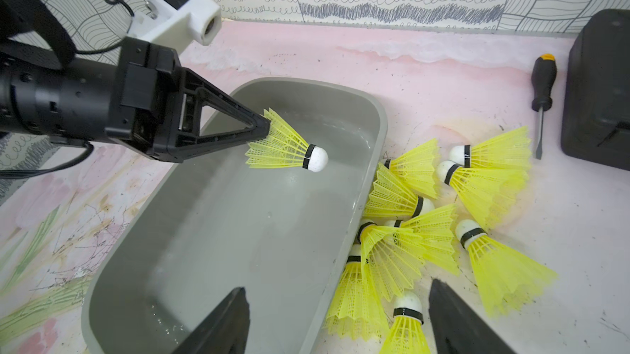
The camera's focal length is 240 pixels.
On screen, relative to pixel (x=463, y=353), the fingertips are higher.
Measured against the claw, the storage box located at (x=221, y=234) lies left.
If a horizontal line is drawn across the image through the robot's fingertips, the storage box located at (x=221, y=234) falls above it.
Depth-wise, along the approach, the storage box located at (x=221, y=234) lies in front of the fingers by 18.2 centimetres.
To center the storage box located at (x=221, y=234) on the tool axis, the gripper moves 15.8 centimetres left and 13.5 centimetres down.
